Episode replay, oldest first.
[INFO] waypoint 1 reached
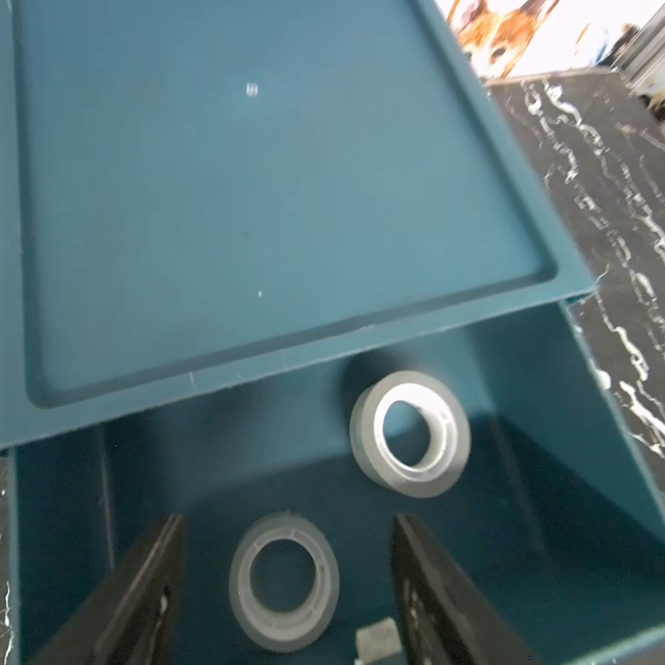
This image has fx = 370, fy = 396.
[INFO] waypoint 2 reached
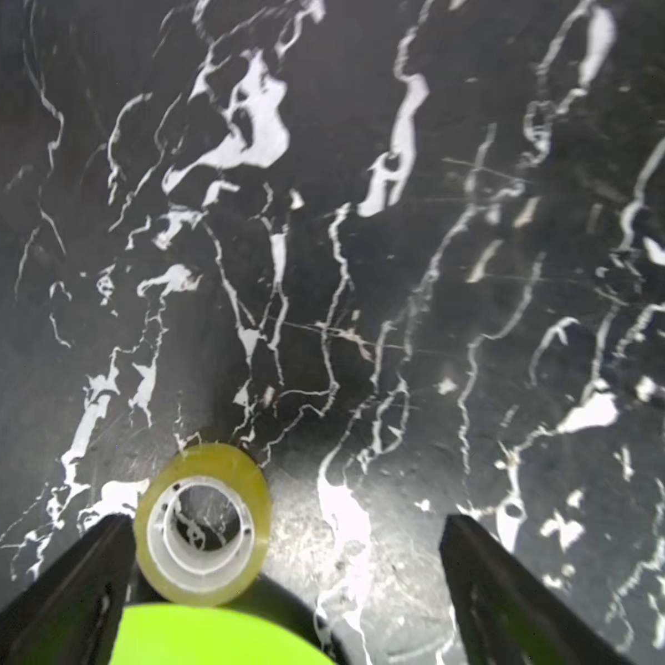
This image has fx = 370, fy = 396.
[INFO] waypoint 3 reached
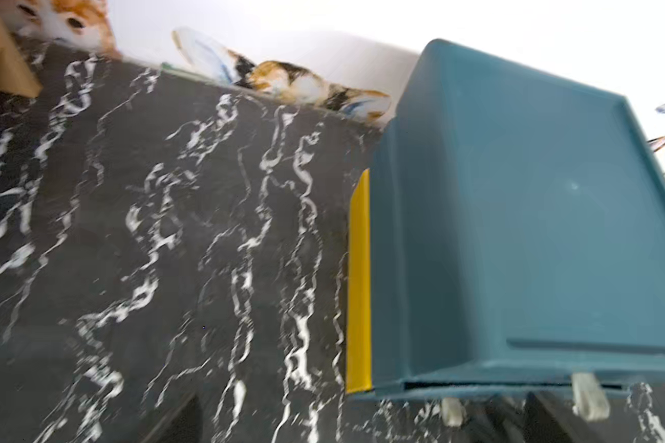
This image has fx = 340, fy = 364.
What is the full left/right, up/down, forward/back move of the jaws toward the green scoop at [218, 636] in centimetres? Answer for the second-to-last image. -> 2.5 cm left, 6.1 cm down, 0.8 cm forward
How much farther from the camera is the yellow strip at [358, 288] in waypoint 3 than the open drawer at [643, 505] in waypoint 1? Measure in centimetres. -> 21.0 cm
